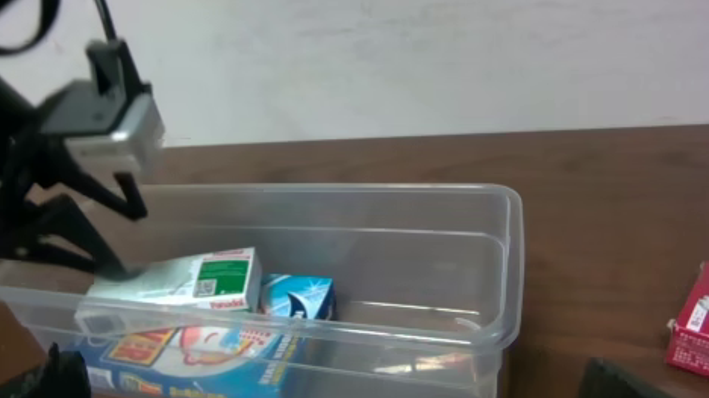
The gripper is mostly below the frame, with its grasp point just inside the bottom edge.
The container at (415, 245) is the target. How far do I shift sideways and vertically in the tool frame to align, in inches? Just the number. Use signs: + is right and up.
2.2, -3.4
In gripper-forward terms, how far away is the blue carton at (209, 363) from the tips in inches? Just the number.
5.9
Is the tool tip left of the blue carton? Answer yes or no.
No.
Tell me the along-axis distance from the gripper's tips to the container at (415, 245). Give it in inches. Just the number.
8.8
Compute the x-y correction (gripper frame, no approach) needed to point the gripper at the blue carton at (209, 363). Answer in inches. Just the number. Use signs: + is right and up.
-2.8, -4.9
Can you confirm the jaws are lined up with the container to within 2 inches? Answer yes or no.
No.
